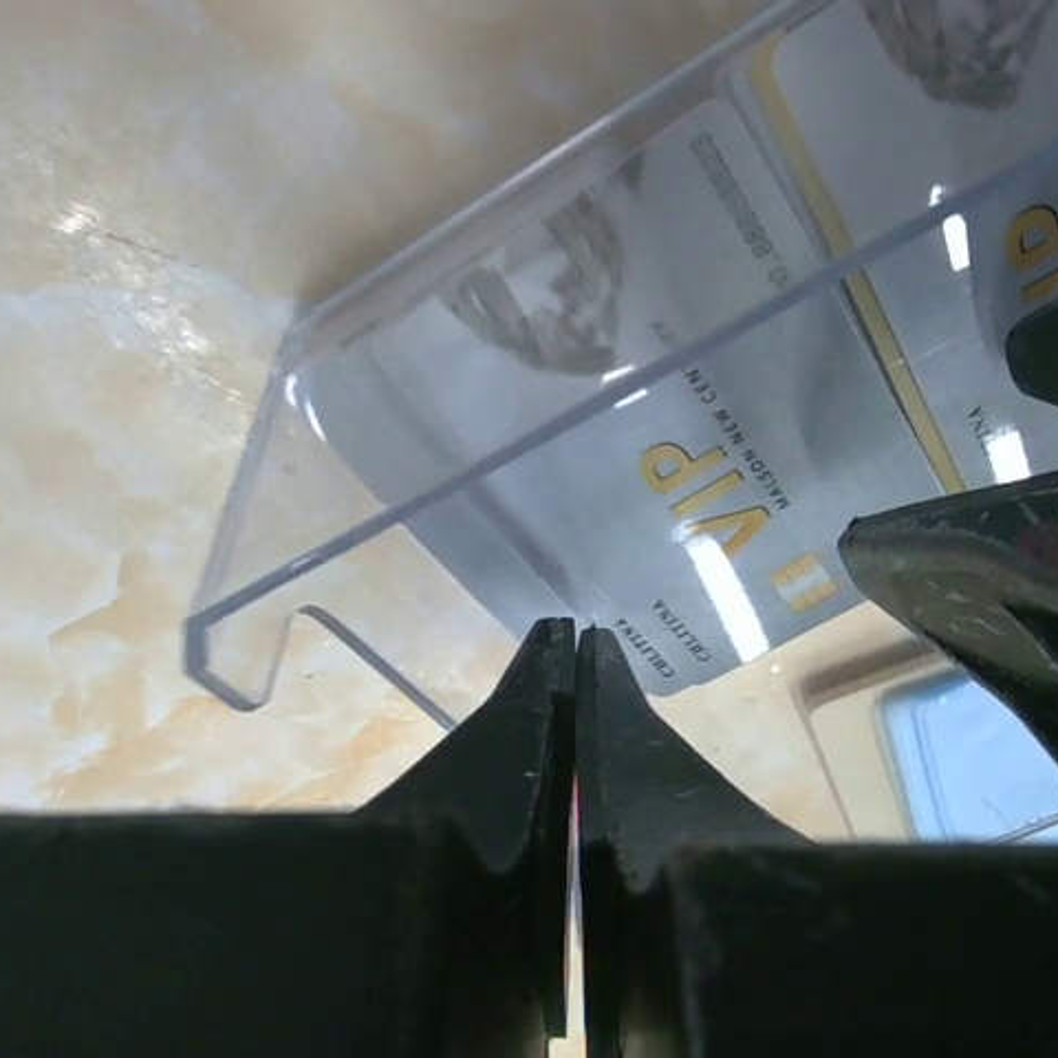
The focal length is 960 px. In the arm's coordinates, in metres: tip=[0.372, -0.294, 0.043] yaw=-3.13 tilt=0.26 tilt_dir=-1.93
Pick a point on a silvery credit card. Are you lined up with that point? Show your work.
Silvery credit card: pixel (657, 527)
Spot straight below the gripper: (566, 605)
Error right in the image ≈ 0.014 m
Error up in the image ≈ 0.016 m
Image right, in the arm's axes = (cos(yaw), sin(yaw)) = (cos(-3.13), sin(-3.13)) = (-1.000, -0.012)
Image up, in the arm's axes = (-sin(yaw), cos(yaw)) = (0.012, -1.000)
Move = error right * image right + error up * image up = 0.014 * (-1.000, -0.012) + 0.016 * (0.012, -1.000) = (-0.014, -0.016) m
Goal = tip + move = (0.372, -0.294) + (-0.014, -0.016) = (0.358, -0.310) m
Distance to move = sqrt((-0.014)^2 + (-0.016)^2) = 0.021 m
Lined up (within 0.02 m)? 0.021 >= 0.02, so no
